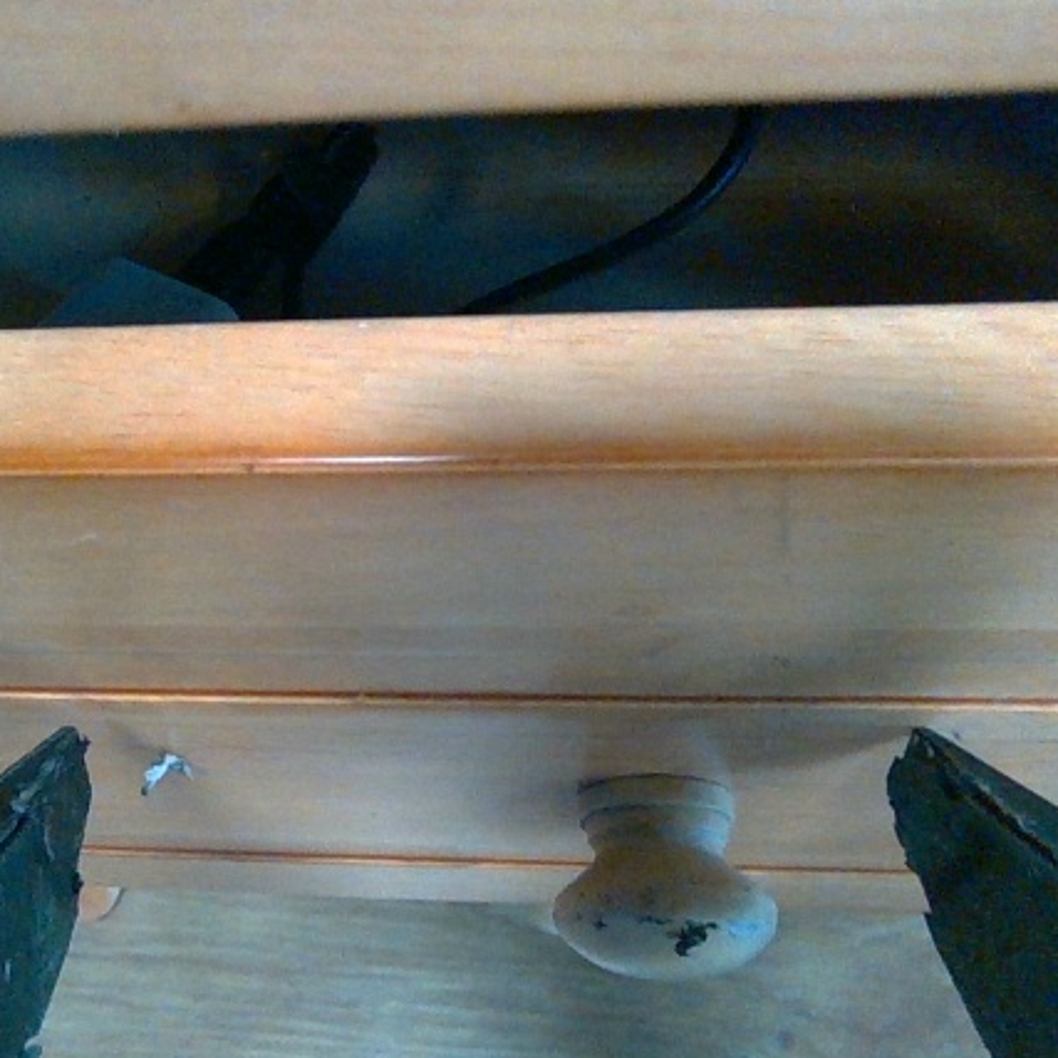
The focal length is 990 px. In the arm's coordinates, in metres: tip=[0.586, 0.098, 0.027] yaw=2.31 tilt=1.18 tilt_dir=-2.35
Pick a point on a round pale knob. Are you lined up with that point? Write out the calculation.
Round pale knob: pixel (667, 883)
Going straight down, the gripper lands at: (468, 751)
Gap right in the picture ≈ 0.019 m
Gap up in the picture ≈ -0.010 m
Picture right, in the arm's axes = (cos(yaw), sin(yaw)) = (cos(2.31), sin(2.31)) = (-0.674, 0.739)
Picture up, in the arm's axes = (-sin(yaw), cos(yaw)) = (-0.739, -0.674)
Move = gap right * picture right + gap up * picture up = 0.019 * (-0.674, 0.739) + (-0.010) * (-0.739, -0.674) = (-0.005, 0.021) m
New position = tip + move = (0.586, 0.098) + (-0.005, 0.021) = (0.581, 0.119) m
Length of the move = sqrt((-0.005)^2 + 0.021^2) = 0.022 m
Lined up (within 0.02 m)? 0.022 >= 0.02, so no
